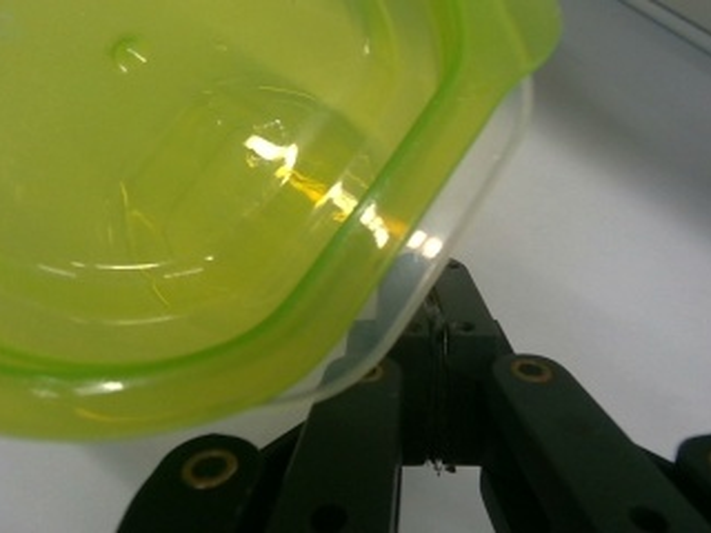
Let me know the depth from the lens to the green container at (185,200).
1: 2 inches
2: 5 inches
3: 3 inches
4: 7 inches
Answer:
2: 5 inches
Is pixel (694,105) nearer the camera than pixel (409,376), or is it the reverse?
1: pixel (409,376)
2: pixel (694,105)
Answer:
1: pixel (409,376)
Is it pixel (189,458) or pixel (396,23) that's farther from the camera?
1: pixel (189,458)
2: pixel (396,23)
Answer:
2: pixel (396,23)
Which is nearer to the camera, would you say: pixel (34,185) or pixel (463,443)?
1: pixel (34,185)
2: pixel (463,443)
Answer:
2: pixel (463,443)
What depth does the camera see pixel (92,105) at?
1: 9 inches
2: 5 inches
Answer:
2: 5 inches
